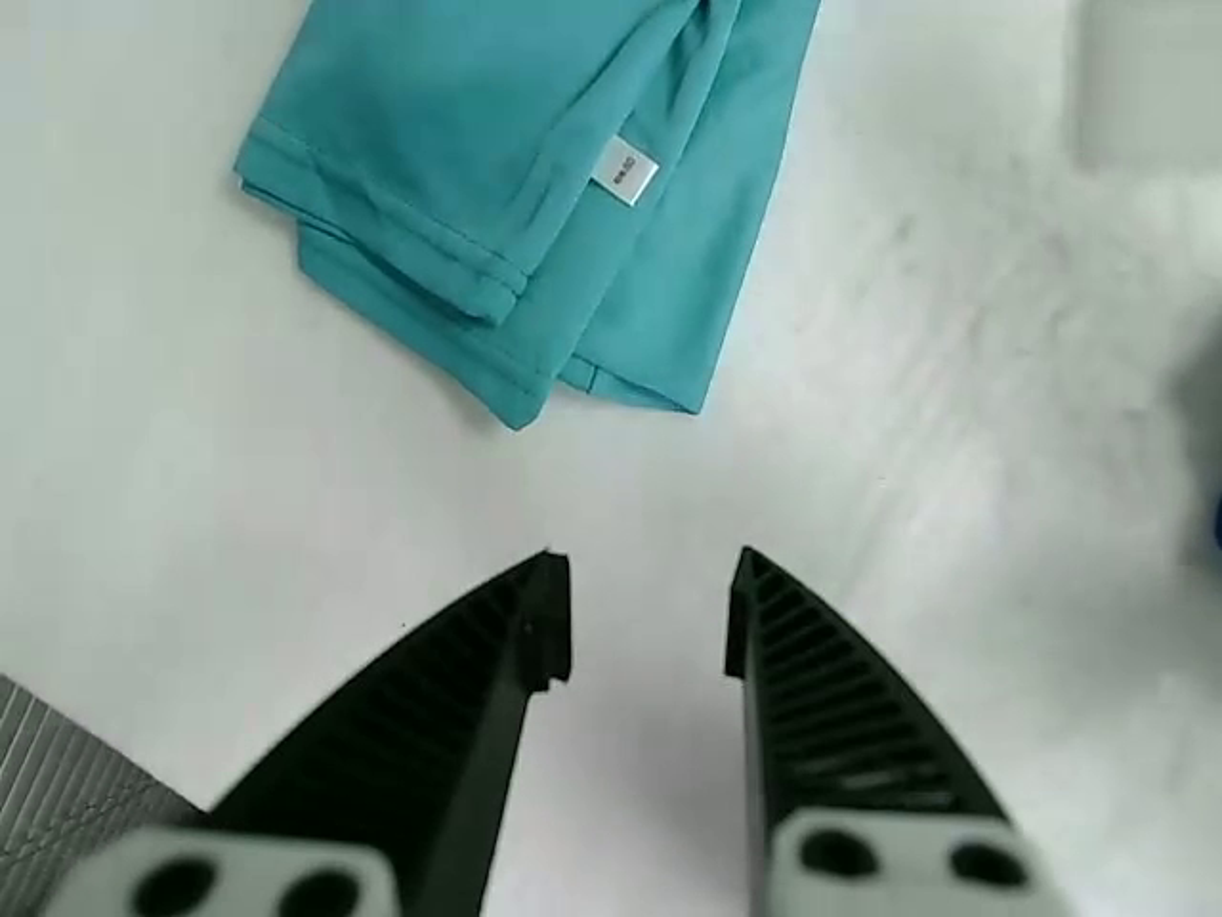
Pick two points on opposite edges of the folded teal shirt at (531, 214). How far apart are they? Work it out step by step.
Real span ≈ 14.5 cm
Endpoints: (289, 214), (764, 214)
Span in pixels = 764 − 289 = 475 px
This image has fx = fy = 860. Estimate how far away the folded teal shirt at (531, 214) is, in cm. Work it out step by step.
Depth = focal length × real span ÷ span in pixels = 860 × 14.5 ÷ 475 = 26.3 cm
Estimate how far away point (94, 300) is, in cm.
29.8
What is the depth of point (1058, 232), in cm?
24.3
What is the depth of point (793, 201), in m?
0.255
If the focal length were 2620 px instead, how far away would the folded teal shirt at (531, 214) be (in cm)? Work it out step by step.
Depth = focal length × real span ÷ span in pixels = 2620 × 14.5 ÷ 475 = 80.0 cm
